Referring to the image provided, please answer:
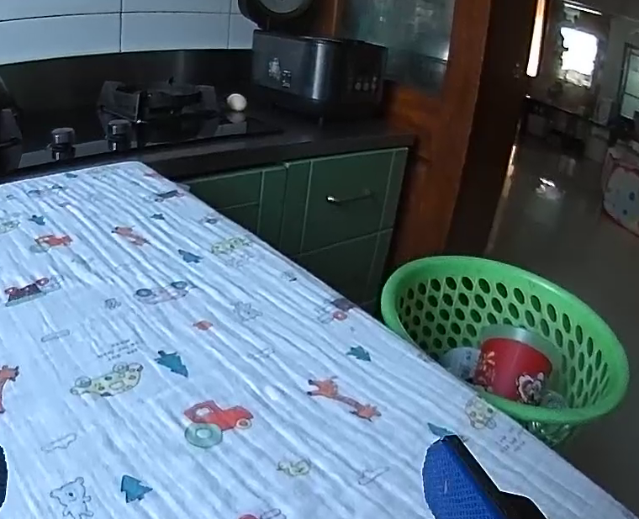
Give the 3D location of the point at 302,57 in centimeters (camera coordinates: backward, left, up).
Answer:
(-111.7, 2.5, 45.6)

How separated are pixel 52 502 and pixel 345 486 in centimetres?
15.9

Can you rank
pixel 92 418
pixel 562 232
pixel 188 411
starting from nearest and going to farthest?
pixel 92 418 → pixel 188 411 → pixel 562 232

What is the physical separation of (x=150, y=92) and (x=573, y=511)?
39.40 inches

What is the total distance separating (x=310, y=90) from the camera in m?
1.132

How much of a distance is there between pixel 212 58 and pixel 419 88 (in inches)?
22.18

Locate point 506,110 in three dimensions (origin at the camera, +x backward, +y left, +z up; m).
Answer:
(-1.255, -0.497, 0.384)

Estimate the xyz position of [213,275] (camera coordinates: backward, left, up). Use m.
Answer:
(-0.453, 0.094, -0.014)

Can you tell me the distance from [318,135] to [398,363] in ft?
2.486

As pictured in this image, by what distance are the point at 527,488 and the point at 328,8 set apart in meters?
1.361

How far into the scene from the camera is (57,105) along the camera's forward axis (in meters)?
1.078

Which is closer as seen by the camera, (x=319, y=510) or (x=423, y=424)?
(x=319, y=510)

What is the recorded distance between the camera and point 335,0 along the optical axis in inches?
52.58

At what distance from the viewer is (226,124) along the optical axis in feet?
3.357

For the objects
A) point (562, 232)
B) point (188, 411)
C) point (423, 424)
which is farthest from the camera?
point (562, 232)

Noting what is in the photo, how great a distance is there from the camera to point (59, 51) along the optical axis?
1.048 m

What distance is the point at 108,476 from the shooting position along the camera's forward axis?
0.799ft

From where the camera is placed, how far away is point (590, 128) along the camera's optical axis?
5246 millimetres

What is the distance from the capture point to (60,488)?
22.8 centimetres

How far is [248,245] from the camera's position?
1.693 feet

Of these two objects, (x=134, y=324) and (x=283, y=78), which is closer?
(x=134, y=324)

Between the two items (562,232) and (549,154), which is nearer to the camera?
(562,232)

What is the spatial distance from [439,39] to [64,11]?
0.902 m
